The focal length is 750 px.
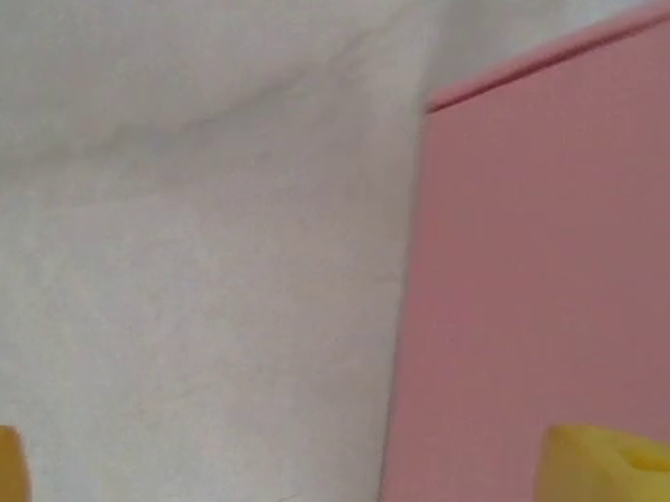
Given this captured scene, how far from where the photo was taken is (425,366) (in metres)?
0.223

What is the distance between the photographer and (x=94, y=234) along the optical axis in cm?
19.8

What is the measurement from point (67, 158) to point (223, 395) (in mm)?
78

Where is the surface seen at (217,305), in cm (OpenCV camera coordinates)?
(-3.3, 1.5, 21.1)

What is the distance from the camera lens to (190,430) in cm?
20.6

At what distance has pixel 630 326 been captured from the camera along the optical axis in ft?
0.527

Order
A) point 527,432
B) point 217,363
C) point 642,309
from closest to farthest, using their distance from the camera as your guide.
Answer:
point 642,309
point 527,432
point 217,363

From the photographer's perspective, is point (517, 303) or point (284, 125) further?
point (284, 125)

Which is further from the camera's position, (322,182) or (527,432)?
(322,182)

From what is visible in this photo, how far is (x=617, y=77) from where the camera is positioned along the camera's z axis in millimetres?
175

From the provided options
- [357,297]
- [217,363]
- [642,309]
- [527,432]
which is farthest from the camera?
[357,297]

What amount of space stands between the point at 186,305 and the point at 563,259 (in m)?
0.099

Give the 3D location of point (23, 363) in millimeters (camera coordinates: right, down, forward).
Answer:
(-79, 28, 188)

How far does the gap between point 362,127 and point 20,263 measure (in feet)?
0.363

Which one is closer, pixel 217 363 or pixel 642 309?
pixel 642 309

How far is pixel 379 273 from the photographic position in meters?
0.235

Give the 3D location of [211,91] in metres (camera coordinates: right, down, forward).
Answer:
(-0.036, -0.047, 0.216)

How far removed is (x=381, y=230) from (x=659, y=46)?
0.099 m

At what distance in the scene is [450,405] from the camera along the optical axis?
0.689 ft

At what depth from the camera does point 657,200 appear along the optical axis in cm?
16.0

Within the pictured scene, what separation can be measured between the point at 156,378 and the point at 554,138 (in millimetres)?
121

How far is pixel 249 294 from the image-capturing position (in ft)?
0.709

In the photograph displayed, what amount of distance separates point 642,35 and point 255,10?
0.362ft
